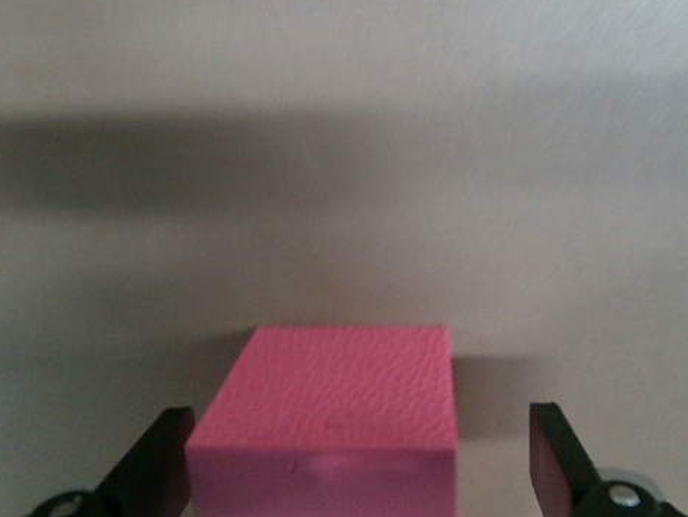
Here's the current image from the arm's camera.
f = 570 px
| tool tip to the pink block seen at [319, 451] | 0.048 m |
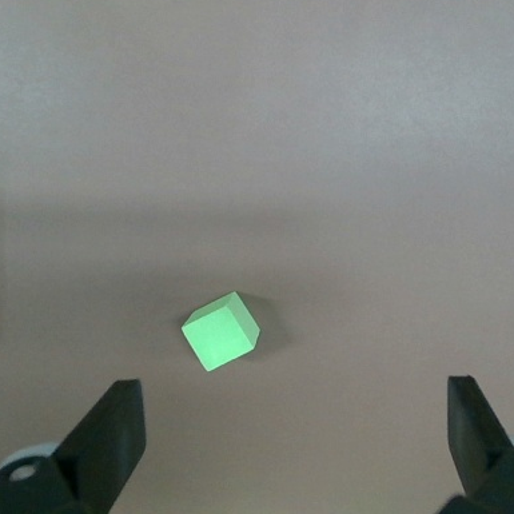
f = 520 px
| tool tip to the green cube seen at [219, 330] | 0.434 m |
